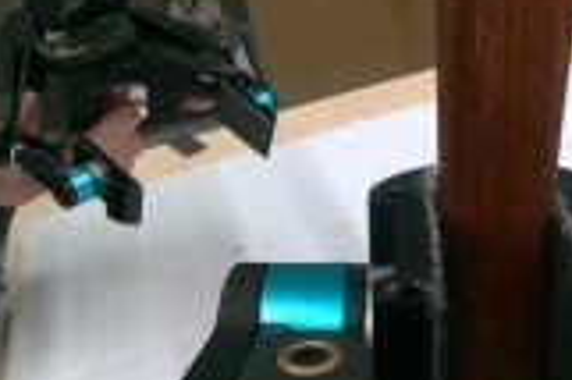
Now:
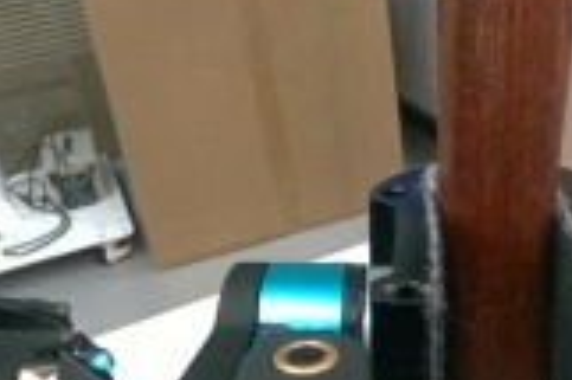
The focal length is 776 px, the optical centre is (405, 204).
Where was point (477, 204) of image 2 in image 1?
moved
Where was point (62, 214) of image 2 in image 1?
hidden
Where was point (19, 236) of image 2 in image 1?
hidden
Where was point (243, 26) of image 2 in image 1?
out of view
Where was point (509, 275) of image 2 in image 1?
moved
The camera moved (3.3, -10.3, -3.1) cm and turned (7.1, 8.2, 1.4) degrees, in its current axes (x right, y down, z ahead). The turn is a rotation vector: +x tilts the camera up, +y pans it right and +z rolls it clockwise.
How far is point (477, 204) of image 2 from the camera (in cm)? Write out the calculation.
Same point in image 1: it moved, so can't triangulate
Depth ≈ 8.9 cm
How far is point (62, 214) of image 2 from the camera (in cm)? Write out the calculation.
Same point in image 1: hidden, so can't triangulate
Depth ≈ 220.2 cm
